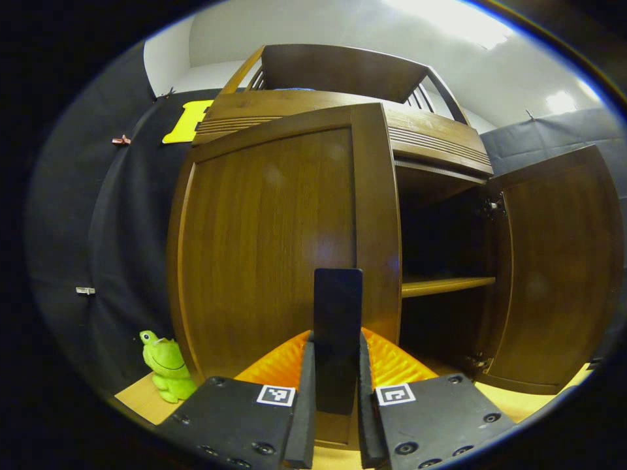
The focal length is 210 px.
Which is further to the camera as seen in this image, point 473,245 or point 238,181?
point 473,245

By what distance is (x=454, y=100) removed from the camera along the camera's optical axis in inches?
14.64

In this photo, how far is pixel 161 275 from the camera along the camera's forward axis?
61.5 centimetres

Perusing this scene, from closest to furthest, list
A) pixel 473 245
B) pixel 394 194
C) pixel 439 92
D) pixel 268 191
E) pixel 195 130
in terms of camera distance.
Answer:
1. pixel 394 194
2. pixel 268 191
3. pixel 473 245
4. pixel 439 92
5. pixel 195 130

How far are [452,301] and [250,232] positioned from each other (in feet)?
1.584

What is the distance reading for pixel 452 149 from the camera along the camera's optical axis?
293mm

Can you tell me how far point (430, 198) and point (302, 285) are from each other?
1.436 ft

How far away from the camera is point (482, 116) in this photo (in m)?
1.596

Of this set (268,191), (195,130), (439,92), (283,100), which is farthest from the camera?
(195,130)

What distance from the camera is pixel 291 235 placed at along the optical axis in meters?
0.183

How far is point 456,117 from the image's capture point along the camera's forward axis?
1.254ft

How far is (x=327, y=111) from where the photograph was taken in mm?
191

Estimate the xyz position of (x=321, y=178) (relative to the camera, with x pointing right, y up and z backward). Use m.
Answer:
(0.006, 0.058, -0.184)

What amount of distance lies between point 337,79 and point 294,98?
514mm

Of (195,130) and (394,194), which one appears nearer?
(394,194)

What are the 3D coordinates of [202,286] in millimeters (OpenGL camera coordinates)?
(-131, -67, -215)

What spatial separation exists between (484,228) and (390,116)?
30.9 centimetres

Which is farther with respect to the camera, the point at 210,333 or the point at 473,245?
the point at 473,245

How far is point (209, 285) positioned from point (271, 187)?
14.1 cm

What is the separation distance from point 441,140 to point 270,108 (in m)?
0.309

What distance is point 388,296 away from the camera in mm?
146

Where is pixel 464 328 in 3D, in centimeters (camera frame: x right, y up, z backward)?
(33.6, -24.2, -33.9)

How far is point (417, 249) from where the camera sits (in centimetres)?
57.9
